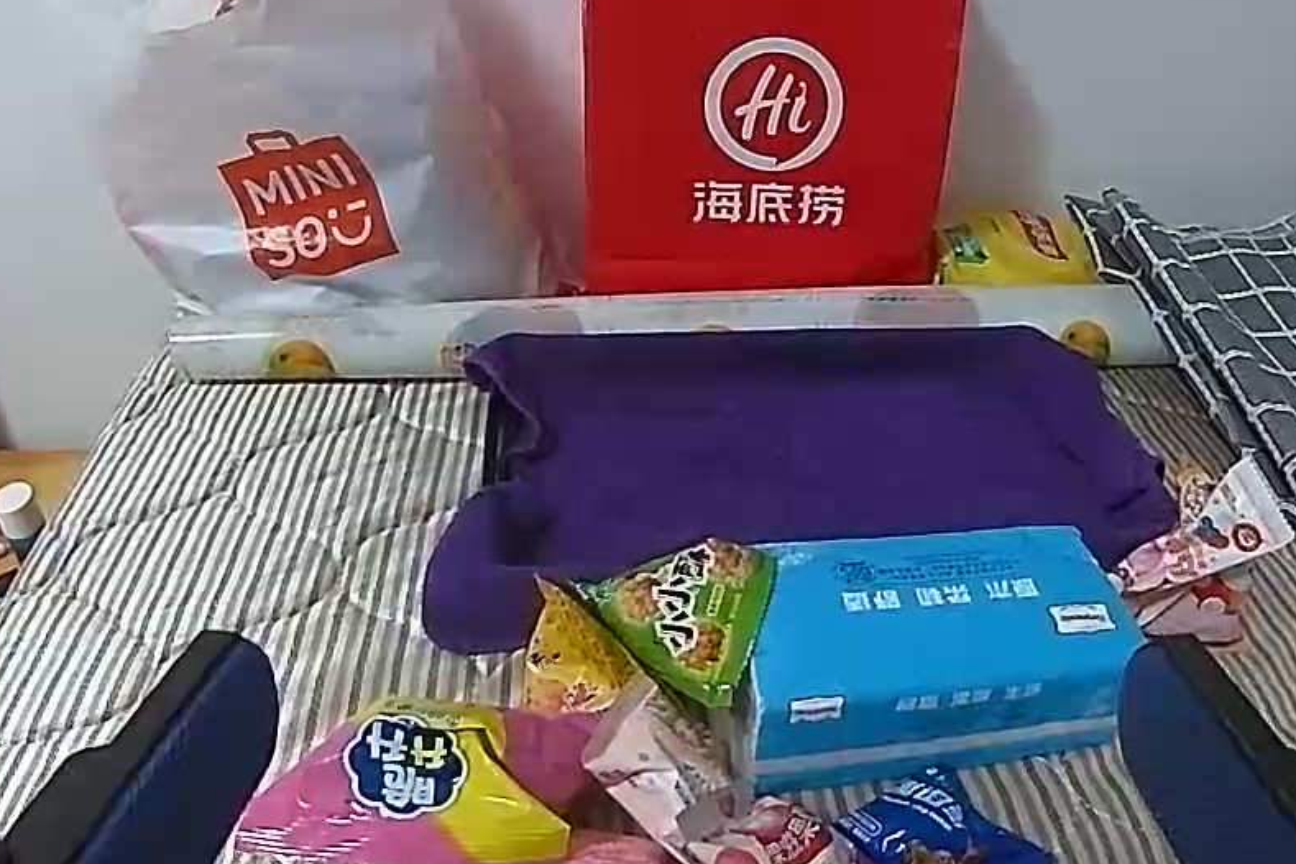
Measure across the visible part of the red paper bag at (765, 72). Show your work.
Physical span ≈ 22.6 cm
Endpoints: (583, 72), (956, 72)
Span in the image = 956 − 583 = 373 px
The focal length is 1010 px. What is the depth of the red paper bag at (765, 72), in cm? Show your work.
Depth = focal length × physical span ÷ span in the image = 1010 × 22.6 ÷ 373 = 61.2 cm
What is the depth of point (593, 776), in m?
0.33
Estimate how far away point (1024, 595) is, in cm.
36.5
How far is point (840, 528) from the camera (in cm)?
48.7
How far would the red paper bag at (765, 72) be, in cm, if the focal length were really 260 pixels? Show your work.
Depth = focal length × physical span ÷ span in the image = 260 × 22.6 ÷ 373 = 15.8 cm
